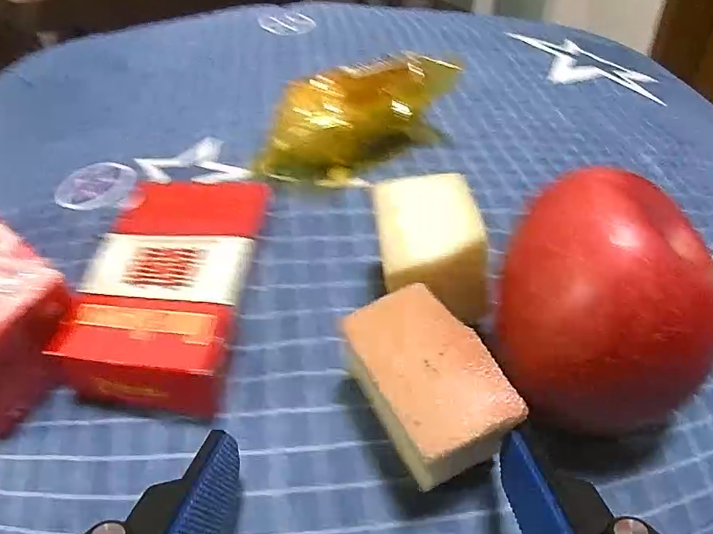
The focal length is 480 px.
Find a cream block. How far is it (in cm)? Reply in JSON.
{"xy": [434, 242], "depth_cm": 13.1}
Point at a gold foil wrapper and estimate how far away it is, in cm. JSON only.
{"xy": [360, 117], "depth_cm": 19.7}
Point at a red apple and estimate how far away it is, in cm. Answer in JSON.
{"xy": [611, 297], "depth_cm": 10.1}
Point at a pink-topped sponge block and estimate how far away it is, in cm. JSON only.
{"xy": [434, 383], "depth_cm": 11.4}
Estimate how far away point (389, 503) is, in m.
0.119
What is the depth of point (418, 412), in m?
0.111
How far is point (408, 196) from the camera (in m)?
0.142
